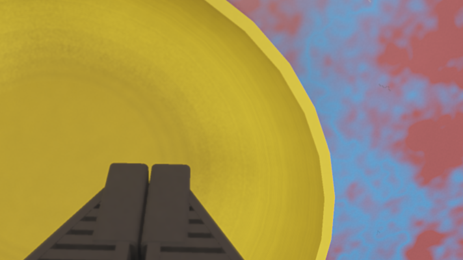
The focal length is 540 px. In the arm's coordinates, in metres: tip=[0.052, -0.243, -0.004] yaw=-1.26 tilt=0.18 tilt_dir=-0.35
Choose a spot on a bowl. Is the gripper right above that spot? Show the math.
Bowl: pixel (95, 98)
Spot straight below the gripper: (147, 105)
Gap right in the image ~ -0.017 m
Gap up in the image ~ 0.002 m
Image right, in the arm's axes = (cos(yaw), sin(yaw)) = (cos(-1.26), sin(-1.26)) = (0.306, -0.952)
Image up, in the arm's axes = (-sin(yaw), cos(yaw)) = (0.952, 0.306)
Move = gap right * image right + gap up * image up = -0.017 * (0.306, -0.952) + 0.002 * (0.952, 0.306) = (-0.003, 0.017) m
New position = tip + move = (0.052, -0.243) + (-0.003, 0.017) = (0.049, -0.226) m
Distance to move = sqrt((-0.003)**2 + 0.017**2) = 0.017 m
Lined up (within 0.02 m)? 0.017 < 0.02, so yes
